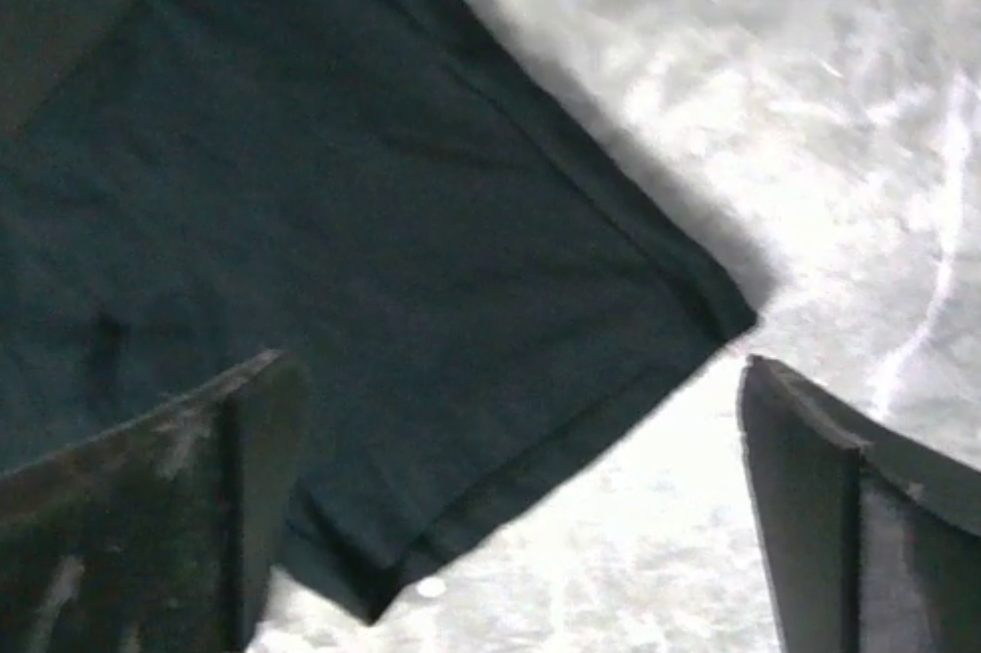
**Forward distance along the gripper's pointing direction, fingertips to the underwear at (226, 156)?**
10.5 cm

**Do you need to move left to be aligned with the underwear at (226, 156)? True or false?**
true

